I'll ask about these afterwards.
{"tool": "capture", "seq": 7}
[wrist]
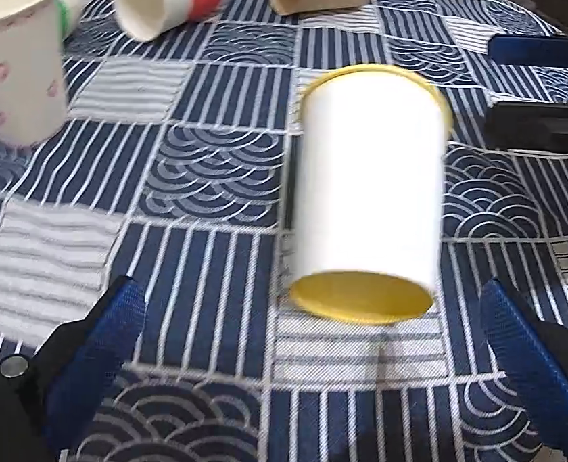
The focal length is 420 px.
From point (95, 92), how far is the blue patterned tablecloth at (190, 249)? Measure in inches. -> 5.9in
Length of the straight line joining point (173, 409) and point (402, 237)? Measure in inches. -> 4.1in
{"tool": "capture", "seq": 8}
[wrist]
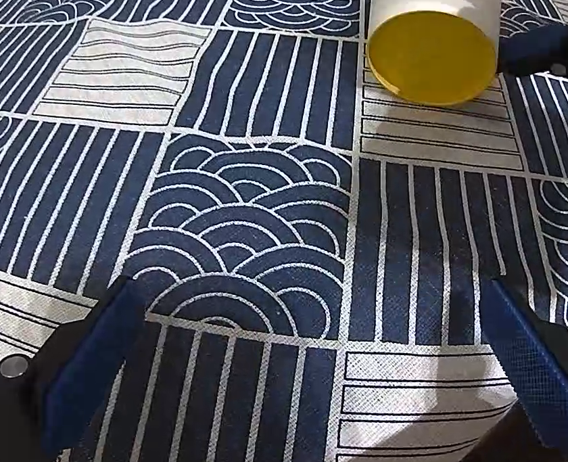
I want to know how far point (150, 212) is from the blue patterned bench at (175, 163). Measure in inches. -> 0.9in
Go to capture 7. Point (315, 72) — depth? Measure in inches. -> 11.2in
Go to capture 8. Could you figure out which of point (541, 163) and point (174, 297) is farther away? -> point (541, 163)
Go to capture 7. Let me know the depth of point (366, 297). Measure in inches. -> 6.3in
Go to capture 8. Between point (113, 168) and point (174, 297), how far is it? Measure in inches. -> 2.3in
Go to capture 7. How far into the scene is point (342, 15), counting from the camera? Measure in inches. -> 13.7in
